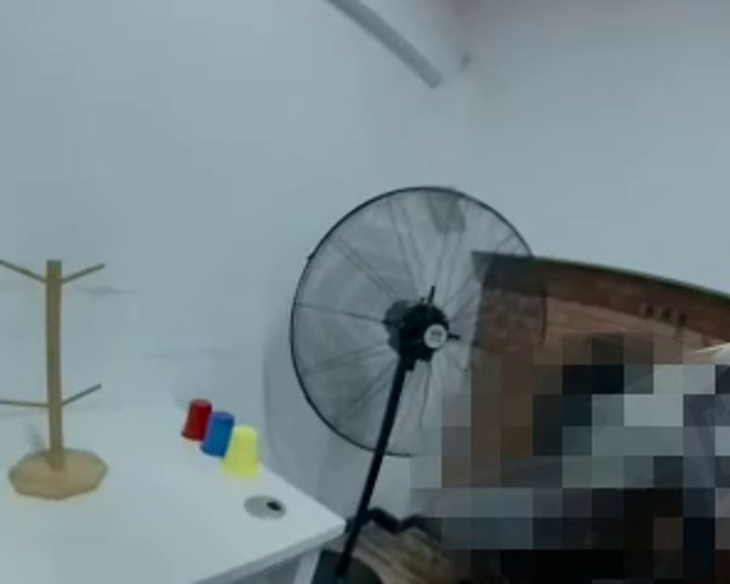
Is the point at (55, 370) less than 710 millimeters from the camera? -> Yep
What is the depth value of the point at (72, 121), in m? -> About 0.659 meters
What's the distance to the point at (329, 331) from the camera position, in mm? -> About 1080 millimeters
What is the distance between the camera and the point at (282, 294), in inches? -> About 45.5 inches
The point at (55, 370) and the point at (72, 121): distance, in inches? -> About 23.0 inches
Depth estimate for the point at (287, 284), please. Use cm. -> About 117.2 centimeters
